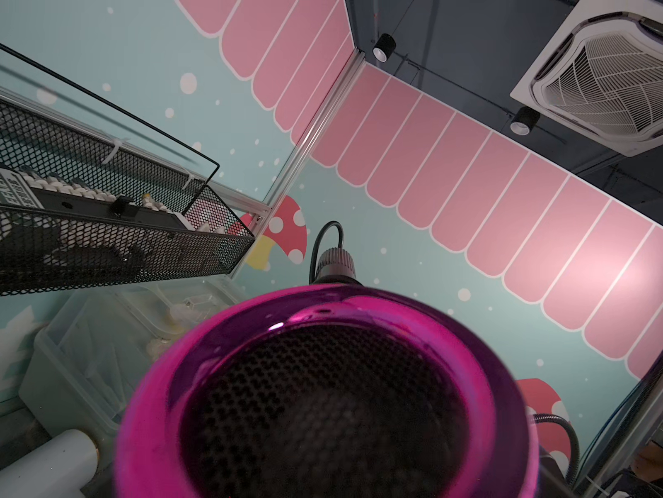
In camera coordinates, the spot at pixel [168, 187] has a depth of 17.9 inches.
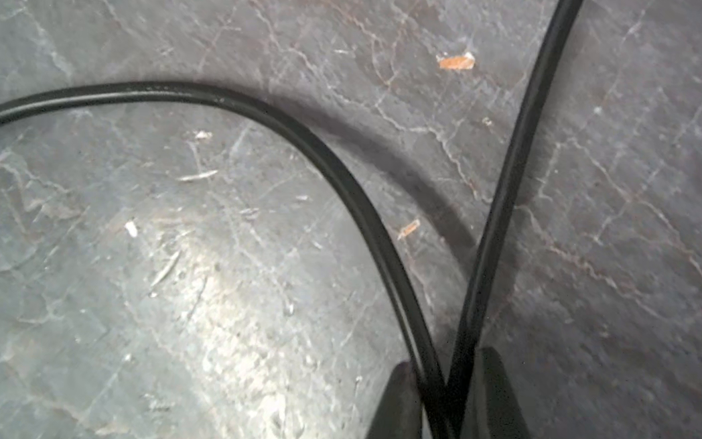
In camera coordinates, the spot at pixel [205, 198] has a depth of 4.7 inches.
